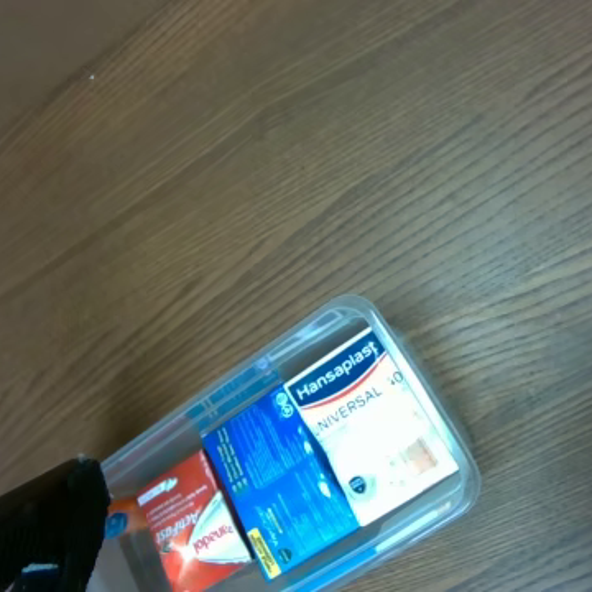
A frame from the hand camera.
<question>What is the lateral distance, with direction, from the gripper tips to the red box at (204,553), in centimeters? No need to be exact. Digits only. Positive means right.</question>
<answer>-11</answer>
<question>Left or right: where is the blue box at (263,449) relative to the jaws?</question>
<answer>left</answer>
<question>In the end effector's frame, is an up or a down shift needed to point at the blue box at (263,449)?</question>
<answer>down</answer>
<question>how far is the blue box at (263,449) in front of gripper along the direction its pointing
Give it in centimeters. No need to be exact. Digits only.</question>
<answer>22</answer>
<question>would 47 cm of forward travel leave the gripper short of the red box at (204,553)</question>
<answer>no</answer>
